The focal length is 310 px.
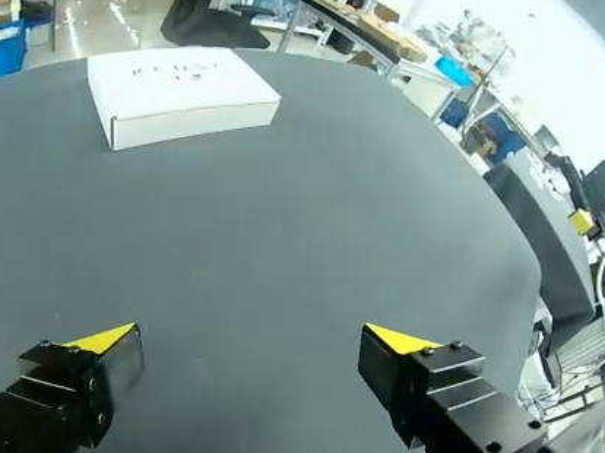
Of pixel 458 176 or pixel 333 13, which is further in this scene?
pixel 333 13

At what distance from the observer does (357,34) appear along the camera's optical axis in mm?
1282

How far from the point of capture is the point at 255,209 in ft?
0.92

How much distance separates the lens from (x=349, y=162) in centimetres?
40.0

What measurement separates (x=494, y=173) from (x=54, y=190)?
1.24m

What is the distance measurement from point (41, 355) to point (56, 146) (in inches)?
10.00

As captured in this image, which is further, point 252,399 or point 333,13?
point 333,13

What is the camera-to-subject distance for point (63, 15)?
5.468 ft

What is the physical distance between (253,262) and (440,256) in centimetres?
25.4

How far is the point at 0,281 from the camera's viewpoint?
5.35 inches

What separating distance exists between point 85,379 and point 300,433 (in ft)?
0.56

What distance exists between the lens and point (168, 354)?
176mm

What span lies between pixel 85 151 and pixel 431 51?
6.201 feet

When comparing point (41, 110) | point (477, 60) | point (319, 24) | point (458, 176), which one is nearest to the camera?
point (41, 110)

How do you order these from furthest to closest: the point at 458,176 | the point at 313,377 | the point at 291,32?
the point at 291,32, the point at 458,176, the point at 313,377

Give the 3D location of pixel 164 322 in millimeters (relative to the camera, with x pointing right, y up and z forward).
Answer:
(-92, -66, 187)

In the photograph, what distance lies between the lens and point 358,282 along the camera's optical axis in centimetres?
28.5

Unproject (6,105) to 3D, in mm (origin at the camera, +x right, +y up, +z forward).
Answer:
(-334, 145, 210)

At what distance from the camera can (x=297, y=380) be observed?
20.4cm

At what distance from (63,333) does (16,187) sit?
143 mm

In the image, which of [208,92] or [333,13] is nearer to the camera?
[208,92]

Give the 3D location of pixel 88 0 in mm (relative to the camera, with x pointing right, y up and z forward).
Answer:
(-2132, 2456, 1996)

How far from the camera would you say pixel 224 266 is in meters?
0.23
